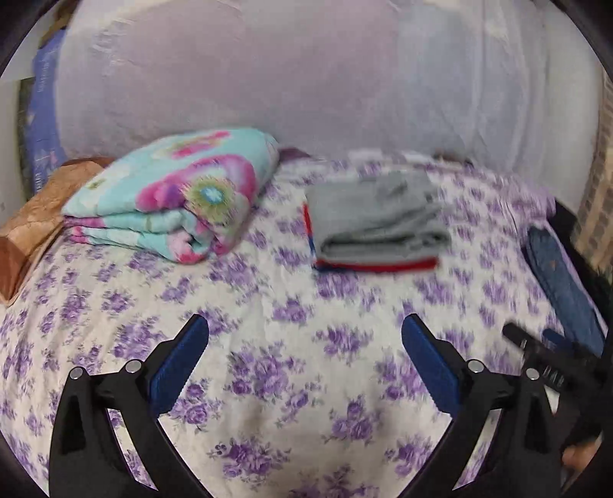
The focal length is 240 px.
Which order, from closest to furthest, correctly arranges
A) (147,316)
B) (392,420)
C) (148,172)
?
1. (392,420)
2. (147,316)
3. (148,172)

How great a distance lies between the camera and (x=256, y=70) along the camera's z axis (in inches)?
19.12

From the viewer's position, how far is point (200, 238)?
0.323 m

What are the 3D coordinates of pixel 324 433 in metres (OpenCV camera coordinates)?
(0.019, 0.168, 0.171)

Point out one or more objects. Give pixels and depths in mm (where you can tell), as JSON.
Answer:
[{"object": "brown pillow", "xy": [34, 226]}, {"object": "pale curtain", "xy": [306, 77], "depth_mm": 503}, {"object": "jeans", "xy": [563, 284]}]

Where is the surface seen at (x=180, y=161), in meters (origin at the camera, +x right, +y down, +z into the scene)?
(-0.240, -0.177, 0.388)

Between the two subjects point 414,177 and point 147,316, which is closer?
point 147,316

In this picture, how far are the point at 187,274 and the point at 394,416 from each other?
31.7 centimetres

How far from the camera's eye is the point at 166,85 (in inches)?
18.59

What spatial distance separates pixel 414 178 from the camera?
1.197 ft

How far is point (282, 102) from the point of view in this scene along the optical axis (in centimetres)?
54.9

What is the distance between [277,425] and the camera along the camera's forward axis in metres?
0.176

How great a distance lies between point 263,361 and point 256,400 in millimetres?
46

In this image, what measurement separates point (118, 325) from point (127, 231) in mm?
179

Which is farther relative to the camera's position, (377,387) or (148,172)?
(148,172)

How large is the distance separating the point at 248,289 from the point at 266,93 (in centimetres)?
53.1

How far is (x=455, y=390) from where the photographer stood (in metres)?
0.056

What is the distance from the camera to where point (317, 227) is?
12.66 inches
